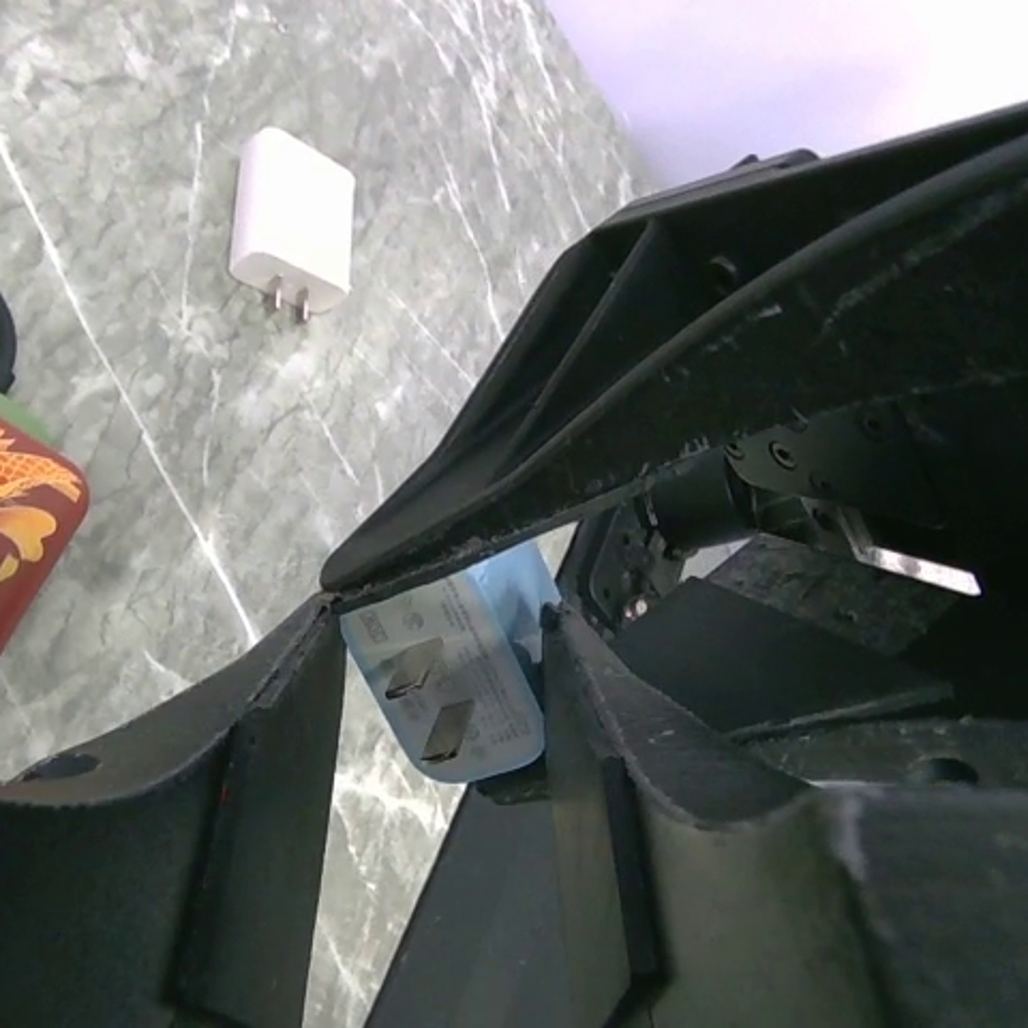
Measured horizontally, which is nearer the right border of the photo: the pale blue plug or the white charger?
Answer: the pale blue plug
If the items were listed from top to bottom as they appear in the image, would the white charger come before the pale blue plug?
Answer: yes
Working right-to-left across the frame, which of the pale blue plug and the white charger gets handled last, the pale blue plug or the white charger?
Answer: the white charger
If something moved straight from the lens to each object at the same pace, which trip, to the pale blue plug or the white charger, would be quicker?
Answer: the pale blue plug
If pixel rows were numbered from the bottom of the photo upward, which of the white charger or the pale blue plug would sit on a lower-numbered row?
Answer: the pale blue plug
